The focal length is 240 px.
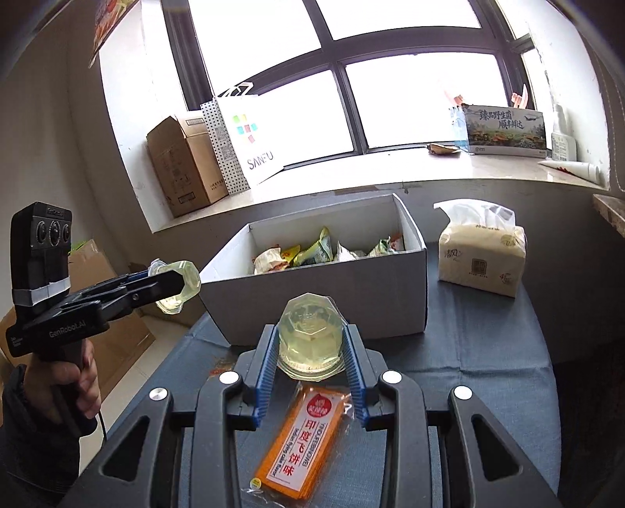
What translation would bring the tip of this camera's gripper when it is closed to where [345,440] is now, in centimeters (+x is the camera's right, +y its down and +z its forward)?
(3.6, 13.0, 6.0)

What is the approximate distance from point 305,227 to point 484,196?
0.358 metres

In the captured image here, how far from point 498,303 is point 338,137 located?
931 mm

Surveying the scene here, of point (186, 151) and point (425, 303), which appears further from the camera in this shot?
point (186, 151)

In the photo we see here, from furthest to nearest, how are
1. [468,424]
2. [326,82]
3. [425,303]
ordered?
1. [326,82]
2. [425,303]
3. [468,424]

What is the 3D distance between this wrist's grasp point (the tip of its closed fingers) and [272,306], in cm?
16.6

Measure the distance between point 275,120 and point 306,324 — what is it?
113.9cm

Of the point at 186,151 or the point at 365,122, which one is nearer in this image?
the point at 186,151

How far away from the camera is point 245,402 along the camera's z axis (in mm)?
72

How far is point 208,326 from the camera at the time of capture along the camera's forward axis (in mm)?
414

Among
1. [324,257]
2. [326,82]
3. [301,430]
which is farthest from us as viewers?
[326,82]

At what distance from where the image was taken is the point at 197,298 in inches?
34.07

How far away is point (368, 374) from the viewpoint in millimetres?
81

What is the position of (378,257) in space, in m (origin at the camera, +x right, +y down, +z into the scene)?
(0.069, -0.013, 0.230)

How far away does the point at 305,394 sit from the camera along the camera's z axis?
239 mm

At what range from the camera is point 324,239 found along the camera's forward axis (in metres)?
0.410

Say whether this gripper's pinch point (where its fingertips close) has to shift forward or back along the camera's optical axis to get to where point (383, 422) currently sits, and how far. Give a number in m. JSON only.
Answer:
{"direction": "back", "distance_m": 0.063}

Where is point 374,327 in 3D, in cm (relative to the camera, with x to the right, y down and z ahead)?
(8.1, 7.0, 28.2)

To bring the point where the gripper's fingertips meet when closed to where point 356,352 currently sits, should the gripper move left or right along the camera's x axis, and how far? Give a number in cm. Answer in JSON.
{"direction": "right", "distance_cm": 1.9}

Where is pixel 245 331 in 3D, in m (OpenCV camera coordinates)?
(-0.090, 0.088, 0.329)

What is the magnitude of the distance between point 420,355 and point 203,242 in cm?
69.5

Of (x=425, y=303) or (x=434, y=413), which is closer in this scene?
(x=434, y=413)

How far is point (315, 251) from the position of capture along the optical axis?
0.382 m

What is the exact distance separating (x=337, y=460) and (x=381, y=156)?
82.4cm

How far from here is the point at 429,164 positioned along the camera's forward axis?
19.65 inches

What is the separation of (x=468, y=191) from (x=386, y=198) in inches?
6.72

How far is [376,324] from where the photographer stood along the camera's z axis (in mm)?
279
